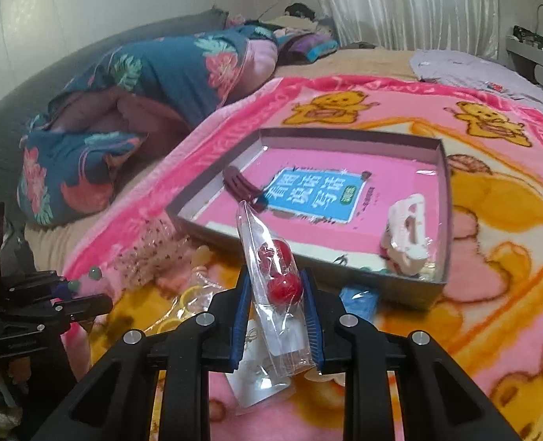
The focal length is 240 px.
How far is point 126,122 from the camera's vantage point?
0.56 metres

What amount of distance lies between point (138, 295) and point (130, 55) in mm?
529

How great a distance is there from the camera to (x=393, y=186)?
260 mm

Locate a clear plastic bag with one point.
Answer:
[274, 271]

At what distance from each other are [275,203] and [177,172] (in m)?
0.26

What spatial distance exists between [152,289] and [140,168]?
44.7 centimetres

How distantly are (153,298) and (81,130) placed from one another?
632mm

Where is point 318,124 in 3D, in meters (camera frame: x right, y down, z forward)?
(0.091, -0.188, 0.439)

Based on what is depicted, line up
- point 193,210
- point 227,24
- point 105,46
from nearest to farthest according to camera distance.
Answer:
1. point 193,210
2. point 105,46
3. point 227,24

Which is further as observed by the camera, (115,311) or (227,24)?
(227,24)

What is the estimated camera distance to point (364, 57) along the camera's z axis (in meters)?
0.98

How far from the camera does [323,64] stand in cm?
98.3

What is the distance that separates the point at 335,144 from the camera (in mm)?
345

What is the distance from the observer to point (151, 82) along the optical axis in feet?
1.43

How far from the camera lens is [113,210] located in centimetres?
39.4

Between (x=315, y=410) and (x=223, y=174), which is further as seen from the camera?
(x=223, y=174)

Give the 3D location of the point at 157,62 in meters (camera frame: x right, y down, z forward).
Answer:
(-0.265, -0.361, 0.423)

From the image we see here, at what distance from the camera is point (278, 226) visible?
263mm
